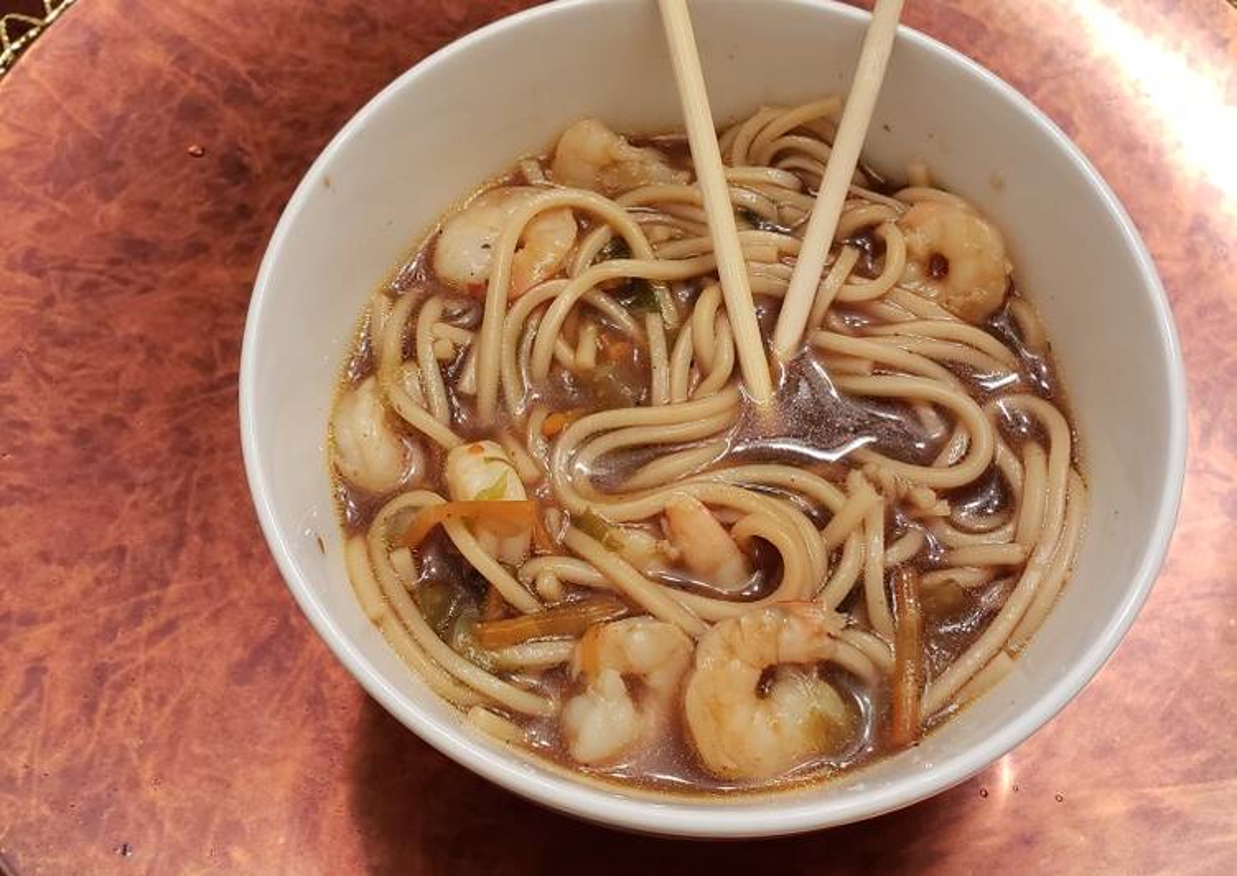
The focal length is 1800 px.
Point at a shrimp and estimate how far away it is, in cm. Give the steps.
Pixel: (784, 700)
Edge pixels: (728, 778), (806, 603)
Apparent size = √((806 - 728)² + (778 - 603)²) = 192 px
Real size ≈ 3.1 cm
Depth = focal length · real size / apparent size = 1800 · 3.1 / 192 = 29.1 cm
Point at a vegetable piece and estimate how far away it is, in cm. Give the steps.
Pixel: (906, 657)
Edge pixels: (905, 745), (908, 568)
Apparent size = √((908 - 905)² + (745 - 568)²) = 177 px
Real size ≈ 3.0 cm
Depth = focal length · real size / apparent size = 1800 · 3.0 / 177 = 30.5 cm
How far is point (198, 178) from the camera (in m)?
0.376
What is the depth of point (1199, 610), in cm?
34.6
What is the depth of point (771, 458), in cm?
32.9
